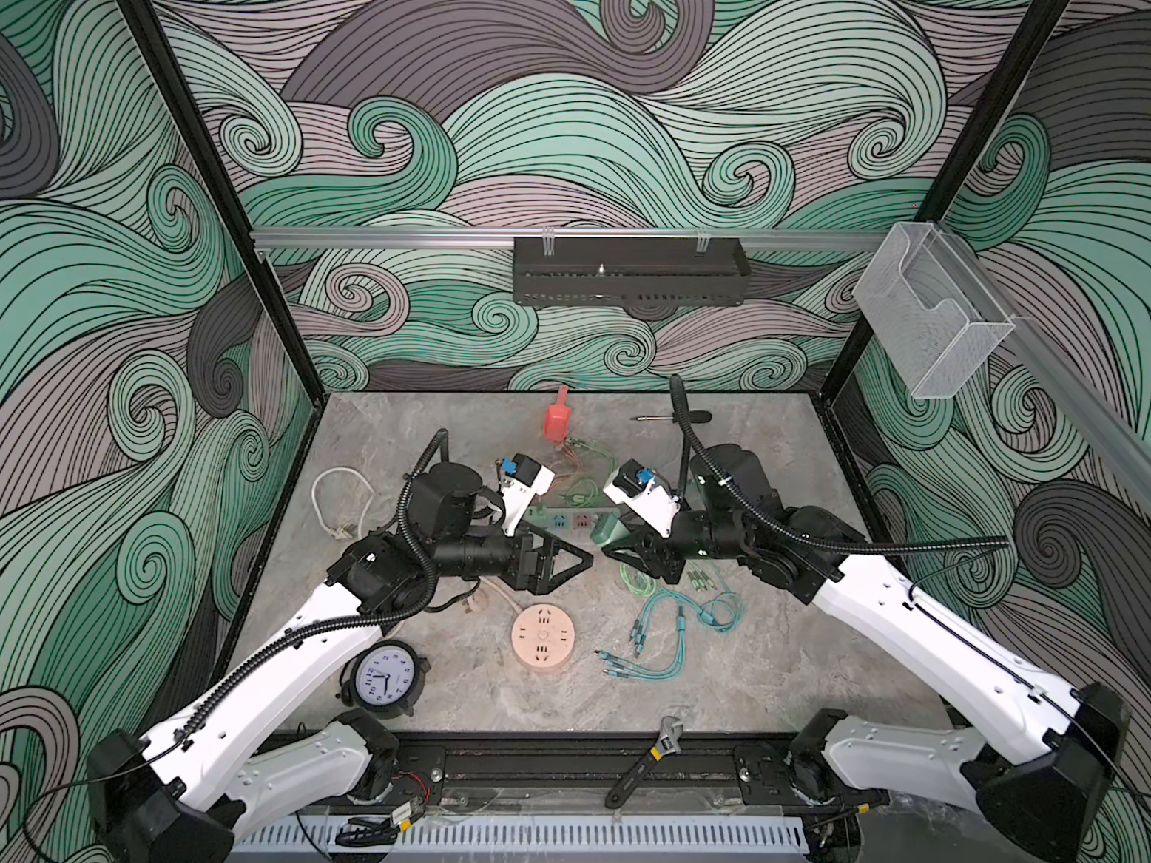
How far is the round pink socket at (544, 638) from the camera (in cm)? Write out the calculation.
Actual span ≈ 10.6 cm
Endpoints: (520, 615), (567, 662)
Apparent span = √((567 − 520)² + (662 − 615)²) = 66 px
Focal length ≈ 540 px
Distance = focal length × actual span / apparent span = 540 × 10.6 / 66 = 86.7 cm
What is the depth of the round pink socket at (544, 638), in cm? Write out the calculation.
Actual span ≈ 10.4 cm
Endpoints: (520, 662), (567, 615)
Apparent span = √((567 − 520)² + (662 − 615)²) = 66 px
Distance = focal length × actual span / apparent span = 540 × 10.4 / 66 = 85.1 cm
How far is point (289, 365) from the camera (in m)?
1.16
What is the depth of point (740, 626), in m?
0.89
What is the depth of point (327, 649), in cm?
46.0
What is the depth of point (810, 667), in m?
0.85
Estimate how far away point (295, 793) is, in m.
0.54
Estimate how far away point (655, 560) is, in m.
0.61
